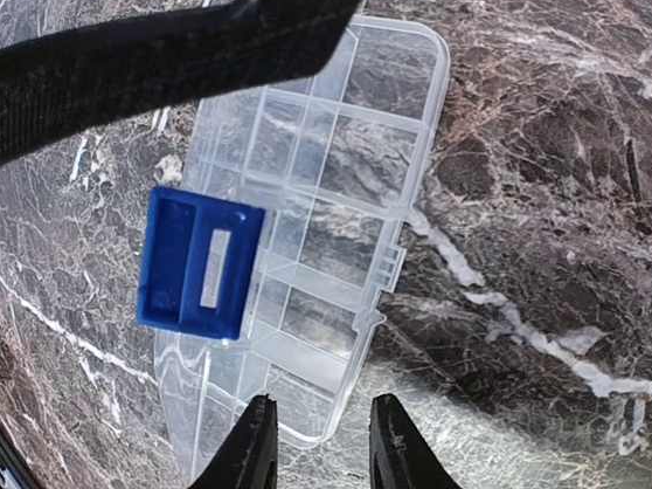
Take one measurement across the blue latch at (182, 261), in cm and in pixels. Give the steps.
True span ≈ 2.7 cm
Edges: (142, 253), (250, 276)
Span in pixels = √((250 − 142)² + (276 − 253)²) = 110 px
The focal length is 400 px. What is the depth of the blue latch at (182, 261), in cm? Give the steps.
Distance from the camera = focal length × true span ÷ span in pixels = 400 × 2.7 ÷ 110 = 9.8 cm
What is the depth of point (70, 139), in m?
0.19
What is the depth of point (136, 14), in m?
0.16
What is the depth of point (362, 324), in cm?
12.0
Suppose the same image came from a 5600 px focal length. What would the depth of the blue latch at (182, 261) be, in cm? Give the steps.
Distance from the camera = focal length × true span ÷ span in pixels = 5600 × 2.7 ÷ 110 = 137.5 cm
